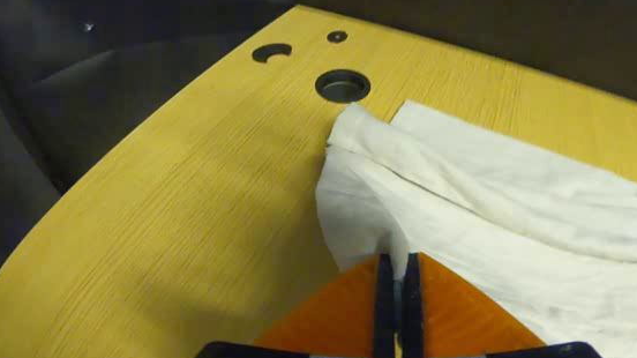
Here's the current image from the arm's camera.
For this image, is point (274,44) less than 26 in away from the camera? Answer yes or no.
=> yes
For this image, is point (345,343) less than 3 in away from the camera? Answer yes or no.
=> no
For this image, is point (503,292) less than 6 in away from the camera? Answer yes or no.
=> no
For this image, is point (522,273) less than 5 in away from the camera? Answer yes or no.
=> no
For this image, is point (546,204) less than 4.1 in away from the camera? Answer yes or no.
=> no
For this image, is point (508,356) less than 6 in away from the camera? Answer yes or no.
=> yes
